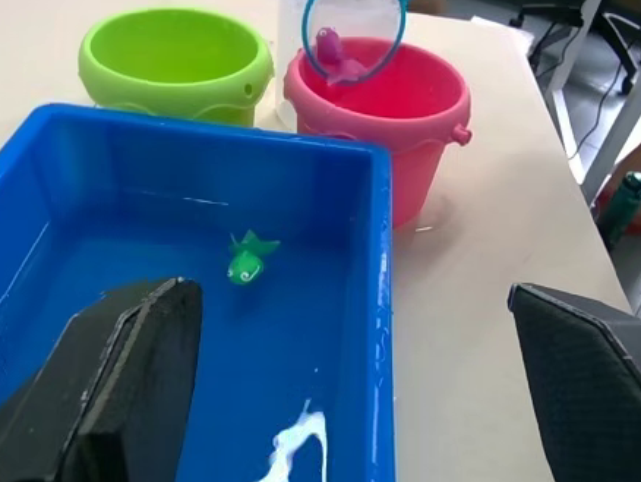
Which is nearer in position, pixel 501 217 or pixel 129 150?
pixel 129 150

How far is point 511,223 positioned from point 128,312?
0.364 metres

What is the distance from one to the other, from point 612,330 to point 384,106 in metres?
0.341

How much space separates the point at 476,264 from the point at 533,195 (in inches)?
3.93

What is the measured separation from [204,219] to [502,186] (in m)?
0.228

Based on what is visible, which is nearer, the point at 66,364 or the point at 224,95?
the point at 66,364

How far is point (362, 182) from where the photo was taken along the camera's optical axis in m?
0.312

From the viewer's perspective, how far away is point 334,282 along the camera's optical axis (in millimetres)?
322

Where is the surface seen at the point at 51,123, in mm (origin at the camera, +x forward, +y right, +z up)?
(303, -140, 61)

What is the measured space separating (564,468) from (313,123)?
267 millimetres

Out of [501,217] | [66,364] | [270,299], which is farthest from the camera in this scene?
[501,217]

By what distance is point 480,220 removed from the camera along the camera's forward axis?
0.399m

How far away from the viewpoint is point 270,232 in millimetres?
336

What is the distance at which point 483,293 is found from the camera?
0.346 m

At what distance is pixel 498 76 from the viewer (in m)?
0.569

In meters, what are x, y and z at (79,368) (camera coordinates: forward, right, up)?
(0.063, -0.027, -0.014)

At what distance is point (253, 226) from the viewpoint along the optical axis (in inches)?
13.21

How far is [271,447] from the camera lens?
24.5cm

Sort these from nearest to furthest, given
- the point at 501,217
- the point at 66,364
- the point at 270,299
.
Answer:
1. the point at 66,364
2. the point at 270,299
3. the point at 501,217

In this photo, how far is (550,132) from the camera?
1.640 ft

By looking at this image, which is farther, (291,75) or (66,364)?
(291,75)

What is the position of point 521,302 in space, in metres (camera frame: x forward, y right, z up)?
(0.093, 0.033, -0.010)

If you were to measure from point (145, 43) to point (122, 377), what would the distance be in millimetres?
365
